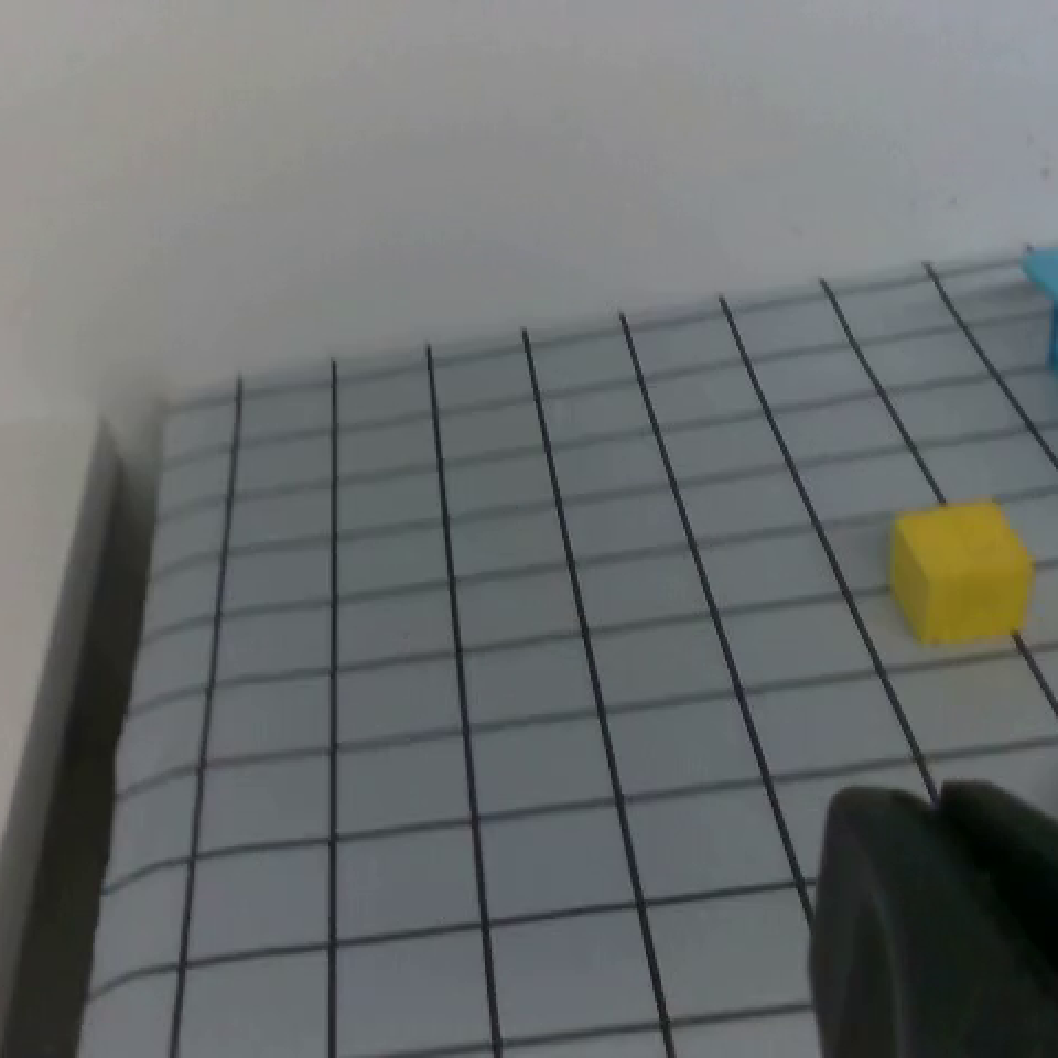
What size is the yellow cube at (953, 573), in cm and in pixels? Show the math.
Physical size ≈ 5.4 cm
Opposite edges: (891, 585), (1030, 560)
Apparent size = √((1030 - 891)² + (585 - 560)²) = 141 px
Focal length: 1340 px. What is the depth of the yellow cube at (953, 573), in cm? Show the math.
Depth = focal length · physical size / apparent size = 1340 · 5.4 / 141 = 51.3 cm
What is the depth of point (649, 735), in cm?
50.5
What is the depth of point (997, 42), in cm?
62.5
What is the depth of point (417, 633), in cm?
57.1
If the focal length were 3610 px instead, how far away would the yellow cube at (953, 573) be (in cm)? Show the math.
Depth = focal length · physical size / apparent size = 3610 · 5.4 / 141 = 138.3 cm
